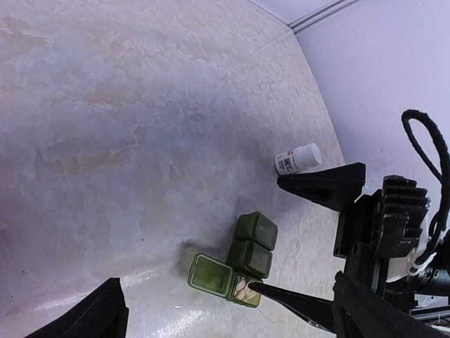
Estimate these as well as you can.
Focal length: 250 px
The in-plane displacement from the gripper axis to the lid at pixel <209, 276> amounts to 0.5 inches left and 2.8 inches down.
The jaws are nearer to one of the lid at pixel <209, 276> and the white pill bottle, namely the lid.
